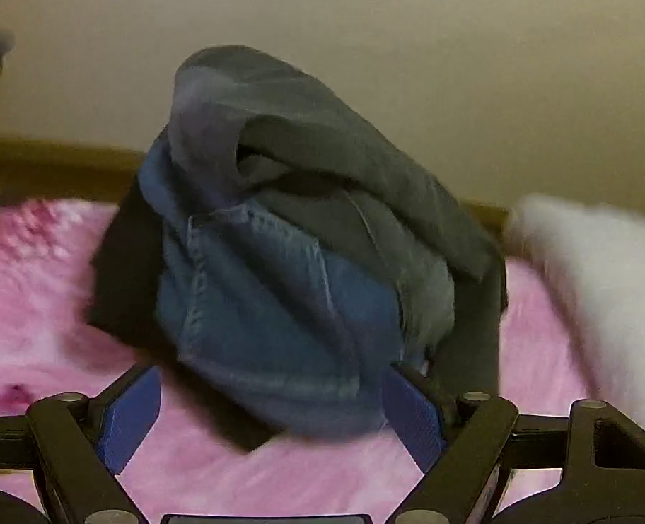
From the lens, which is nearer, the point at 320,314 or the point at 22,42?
the point at 320,314

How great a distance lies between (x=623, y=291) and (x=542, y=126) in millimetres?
1050

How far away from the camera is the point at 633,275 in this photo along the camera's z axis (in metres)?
0.670

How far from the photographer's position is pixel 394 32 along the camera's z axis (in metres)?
1.265

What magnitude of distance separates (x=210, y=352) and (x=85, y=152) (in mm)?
1154

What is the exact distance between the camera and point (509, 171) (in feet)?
5.417

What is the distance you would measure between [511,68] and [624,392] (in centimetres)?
109.1

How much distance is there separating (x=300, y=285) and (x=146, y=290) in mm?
119

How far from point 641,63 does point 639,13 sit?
18.4cm

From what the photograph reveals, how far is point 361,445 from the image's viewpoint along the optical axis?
49.7 cm

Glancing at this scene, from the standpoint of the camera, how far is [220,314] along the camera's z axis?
0.378 meters

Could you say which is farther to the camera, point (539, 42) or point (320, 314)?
point (539, 42)

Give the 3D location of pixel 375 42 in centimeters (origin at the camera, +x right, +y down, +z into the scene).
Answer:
(14.7, -56.1, 127.6)

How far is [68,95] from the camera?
3.973 ft

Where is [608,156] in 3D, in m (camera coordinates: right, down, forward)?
(1.042, -0.366, 1.676)

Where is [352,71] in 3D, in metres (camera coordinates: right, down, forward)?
(0.087, -0.498, 1.322)

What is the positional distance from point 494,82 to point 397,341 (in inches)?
49.18

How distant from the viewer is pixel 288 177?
1.188 feet

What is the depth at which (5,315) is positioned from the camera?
17.30 inches

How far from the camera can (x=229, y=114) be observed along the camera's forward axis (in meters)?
0.316

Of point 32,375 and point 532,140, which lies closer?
point 32,375

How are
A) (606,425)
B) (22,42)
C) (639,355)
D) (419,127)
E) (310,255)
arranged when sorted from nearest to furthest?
(606,425)
(310,255)
(639,355)
(22,42)
(419,127)

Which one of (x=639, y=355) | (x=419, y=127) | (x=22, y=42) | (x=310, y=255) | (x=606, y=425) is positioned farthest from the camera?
(x=419, y=127)
